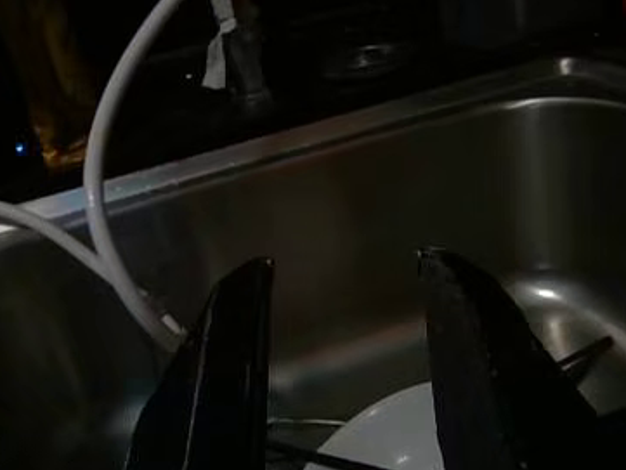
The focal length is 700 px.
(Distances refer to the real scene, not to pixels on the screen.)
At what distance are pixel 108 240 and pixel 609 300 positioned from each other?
335mm

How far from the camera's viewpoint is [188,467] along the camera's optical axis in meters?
0.067

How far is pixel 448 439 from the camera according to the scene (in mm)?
90

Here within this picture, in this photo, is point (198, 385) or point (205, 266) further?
point (205, 266)

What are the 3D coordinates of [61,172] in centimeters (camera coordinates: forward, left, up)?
(49.5, 17.9, 4.5)

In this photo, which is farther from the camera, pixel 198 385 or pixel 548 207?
pixel 548 207

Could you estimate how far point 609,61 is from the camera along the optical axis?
19.30 inches

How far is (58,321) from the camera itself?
0.473m

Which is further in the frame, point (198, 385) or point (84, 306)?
point (84, 306)

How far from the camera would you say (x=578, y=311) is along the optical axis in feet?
1.650

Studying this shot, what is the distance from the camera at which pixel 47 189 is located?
0.481 m

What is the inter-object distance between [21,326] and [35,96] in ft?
0.538

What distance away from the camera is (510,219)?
1.684 ft

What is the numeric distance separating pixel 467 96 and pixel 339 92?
9.3 cm

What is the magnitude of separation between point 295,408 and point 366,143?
0.609 feet

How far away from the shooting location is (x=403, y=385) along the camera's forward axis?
0.481 m

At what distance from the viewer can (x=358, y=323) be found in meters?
0.508

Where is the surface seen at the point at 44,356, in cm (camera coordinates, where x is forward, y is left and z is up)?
(47.1, 17.8, -8.0)

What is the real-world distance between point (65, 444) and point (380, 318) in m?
0.229

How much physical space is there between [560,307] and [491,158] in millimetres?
116

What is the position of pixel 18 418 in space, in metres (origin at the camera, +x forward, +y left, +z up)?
(0.455, 0.188, -0.117)
